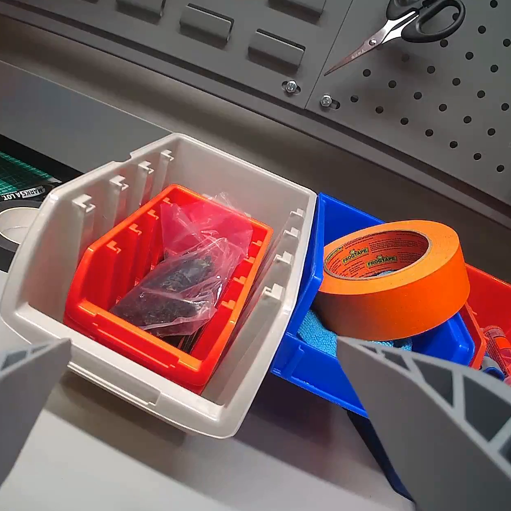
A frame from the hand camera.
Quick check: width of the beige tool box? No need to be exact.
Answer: roughly 6 inches
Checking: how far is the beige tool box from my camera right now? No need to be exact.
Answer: I'd say 8 inches.
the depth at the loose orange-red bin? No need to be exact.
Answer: Estimated at 10 inches.
